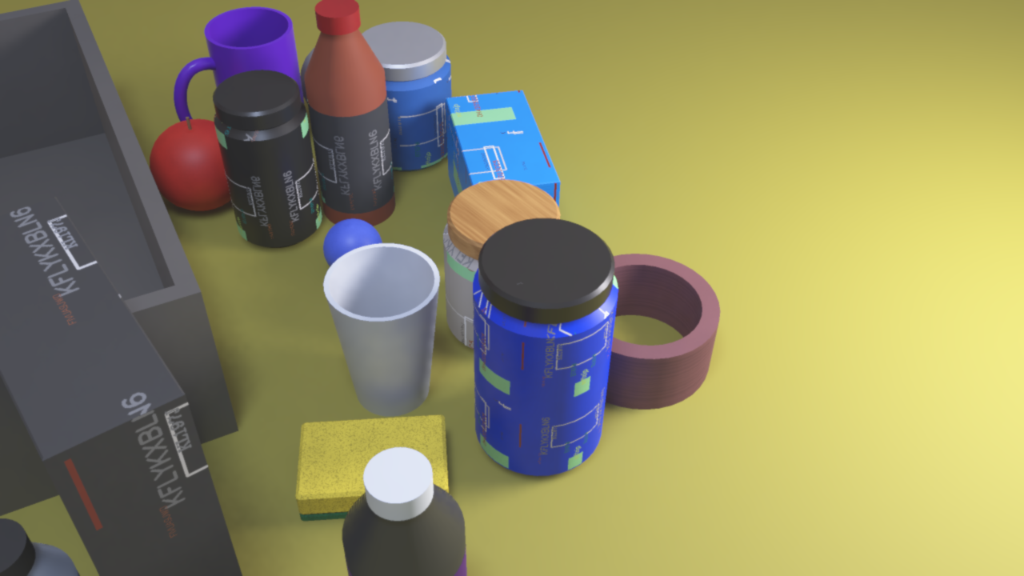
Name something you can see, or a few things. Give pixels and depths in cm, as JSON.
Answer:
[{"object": "sponge", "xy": [349, 454], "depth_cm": 58.7}, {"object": "jar", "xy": [542, 344], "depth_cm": 52.3}]

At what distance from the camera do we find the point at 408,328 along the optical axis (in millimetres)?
579

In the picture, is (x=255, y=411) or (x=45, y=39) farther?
(x=45, y=39)

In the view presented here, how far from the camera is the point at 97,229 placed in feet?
2.518

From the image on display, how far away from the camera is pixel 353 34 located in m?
0.686

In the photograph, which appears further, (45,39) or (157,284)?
(45,39)

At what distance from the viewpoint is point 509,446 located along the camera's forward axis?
58.9 centimetres

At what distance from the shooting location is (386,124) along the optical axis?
738mm

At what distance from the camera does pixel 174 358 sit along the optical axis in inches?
22.37

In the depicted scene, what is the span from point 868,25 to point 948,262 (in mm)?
371

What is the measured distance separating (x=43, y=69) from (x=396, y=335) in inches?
17.05

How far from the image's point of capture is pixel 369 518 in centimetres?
44.5

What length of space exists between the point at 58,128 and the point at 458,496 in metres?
0.498

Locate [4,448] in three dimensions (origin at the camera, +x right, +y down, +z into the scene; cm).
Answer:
(-28.0, 8.9, 55.2)

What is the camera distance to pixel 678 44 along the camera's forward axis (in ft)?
3.260

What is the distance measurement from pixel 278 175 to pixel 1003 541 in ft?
1.707

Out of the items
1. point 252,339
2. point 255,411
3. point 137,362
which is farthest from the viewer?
point 252,339

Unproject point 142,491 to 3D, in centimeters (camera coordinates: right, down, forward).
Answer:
(-14.8, 8.1, 40.0)
